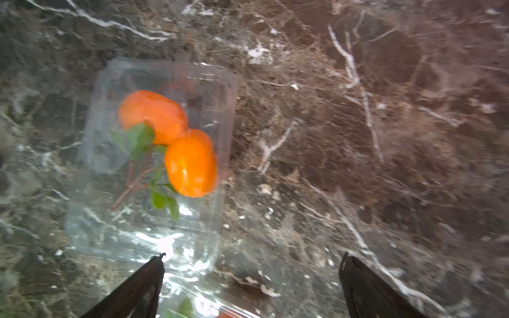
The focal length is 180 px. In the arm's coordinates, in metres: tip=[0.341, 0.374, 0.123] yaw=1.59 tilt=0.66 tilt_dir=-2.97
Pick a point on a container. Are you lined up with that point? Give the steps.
Container: at (135, 232)
Going straight down, the gripper lands at: (264, 230)
Gap right in the picture ≈ -0.154 m
Gap up in the picture ≈ -0.006 m
Picture right, in the arm's axes = (cos(yaw), sin(yaw)) = (cos(1.59), sin(1.59)) = (-0.019, 1.000)
Picture up, in the arm's axes = (-sin(yaw), cos(yaw)) = (-1.000, -0.019)
Move = gap right × picture right + gap up × picture up = -0.154 × (-0.019, 1.000) + (-0.006) × (-1.000, -0.019) = (0.009, -0.154) m
Goal = tip + move = (0.341, 0.374) + (0.009, -0.154) = (0.350, 0.220) m
Length of the move = √(0.009² + (-0.154)²) = 0.154 m
Lined up (within 0.02 m)? 0.154 ≥ 0.02, so no
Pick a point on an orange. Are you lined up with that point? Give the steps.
Orange: at (189, 158)
Going straight down, the gripper lands at: (264, 230)
Gap right in the picture ≈ -0.063 m
Gap up in the picture ≈ 0.065 m
Picture right, in the arm's axes = (cos(yaw), sin(yaw)) = (cos(1.59), sin(1.59)) = (-0.019, 1.000)
Picture up, in the arm's axes = (-sin(yaw), cos(yaw)) = (-1.000, -0.019)
Move = gap right × picture right + gap up × picture up = -0.063 × (-0.019, 1.000) + 0.065 × (-1.000, -0.019) = (-0.064, -0.064) m
Goal = tip + move = (0.341, 0.374) + (-0.064, -0.064) = (0.277, 0.310) m
Length of the move = √((-0.064)² + (-0.064)²) = 0.091 m
Lined up (within 0.02 m)? 0.091 ≥ 0.02, so no
